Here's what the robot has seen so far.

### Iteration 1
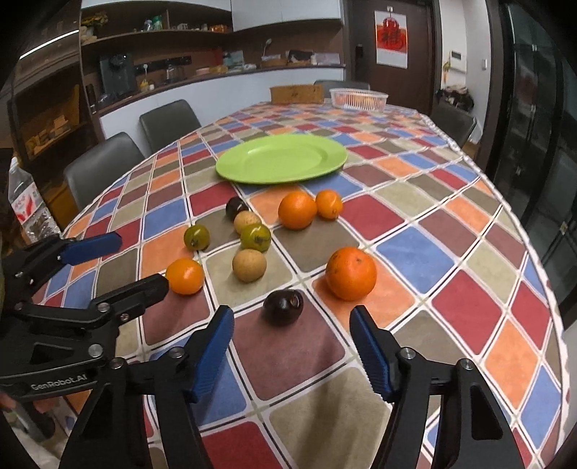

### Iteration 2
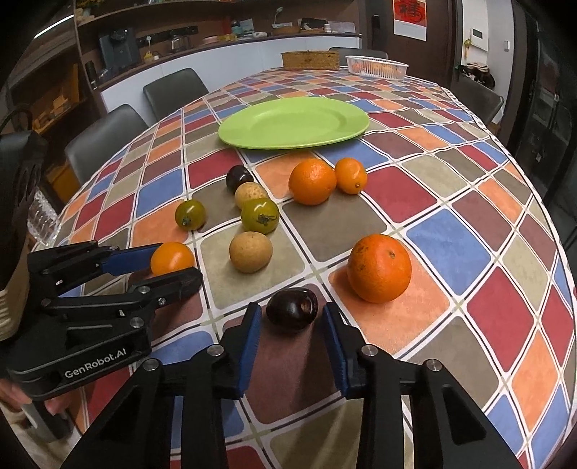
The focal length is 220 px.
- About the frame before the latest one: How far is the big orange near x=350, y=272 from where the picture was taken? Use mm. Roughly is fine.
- approximately 151 mm
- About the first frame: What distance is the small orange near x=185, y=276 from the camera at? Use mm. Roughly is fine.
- approximately 165 mm
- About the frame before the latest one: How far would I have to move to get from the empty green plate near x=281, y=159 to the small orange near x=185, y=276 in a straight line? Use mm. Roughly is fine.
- approximately 273 mm
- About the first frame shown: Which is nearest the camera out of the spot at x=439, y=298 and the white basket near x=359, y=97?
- the spot at x=439, y=298
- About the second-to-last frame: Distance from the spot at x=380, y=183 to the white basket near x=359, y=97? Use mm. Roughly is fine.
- approximately 687 mm
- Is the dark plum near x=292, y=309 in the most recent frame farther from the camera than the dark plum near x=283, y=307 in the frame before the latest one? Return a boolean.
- false
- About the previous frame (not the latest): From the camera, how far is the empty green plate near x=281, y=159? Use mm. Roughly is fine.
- approximately 362 mm
